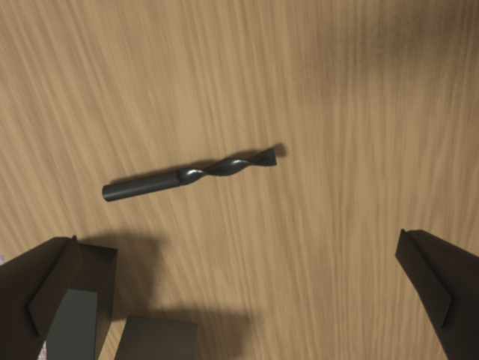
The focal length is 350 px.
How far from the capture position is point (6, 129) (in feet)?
0.688

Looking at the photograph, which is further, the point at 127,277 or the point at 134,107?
the point at 127,277

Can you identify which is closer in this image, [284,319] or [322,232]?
[322,232]

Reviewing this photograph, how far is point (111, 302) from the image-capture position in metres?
0.264

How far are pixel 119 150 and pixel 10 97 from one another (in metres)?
0.066

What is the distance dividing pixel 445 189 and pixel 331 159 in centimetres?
8.3

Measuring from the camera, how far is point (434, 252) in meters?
0.095

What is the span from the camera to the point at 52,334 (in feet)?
0.749

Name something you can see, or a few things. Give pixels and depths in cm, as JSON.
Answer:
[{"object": "block", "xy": [85, 308], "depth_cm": 21.9}]

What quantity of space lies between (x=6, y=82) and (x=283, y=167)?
0.168m

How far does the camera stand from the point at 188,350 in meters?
0.262

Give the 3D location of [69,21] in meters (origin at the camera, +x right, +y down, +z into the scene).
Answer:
(-0.089, -0.083, 0.185)

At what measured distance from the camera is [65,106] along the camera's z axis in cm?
20.5

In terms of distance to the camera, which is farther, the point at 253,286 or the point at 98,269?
the point at 253,286

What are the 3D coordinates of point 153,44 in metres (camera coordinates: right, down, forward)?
(-0.047, -0.073, 0.191)

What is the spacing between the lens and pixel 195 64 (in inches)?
7.72

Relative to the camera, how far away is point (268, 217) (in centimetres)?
24.3

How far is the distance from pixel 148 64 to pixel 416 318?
28.2 cm
